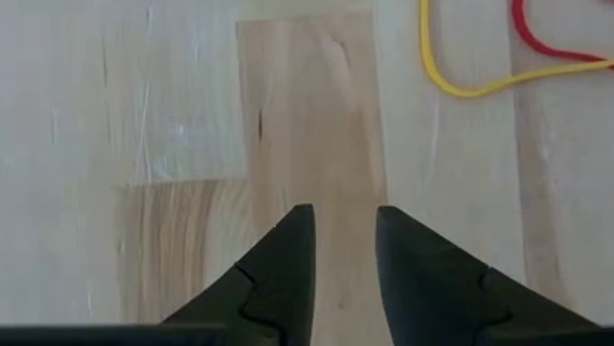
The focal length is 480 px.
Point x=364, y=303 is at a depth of 15.8 centimeters.
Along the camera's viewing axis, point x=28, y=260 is 15.1 centimeters out.
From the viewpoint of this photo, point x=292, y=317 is 6.2 centimeters away.
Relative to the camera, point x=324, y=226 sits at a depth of 15.5 centimeters.
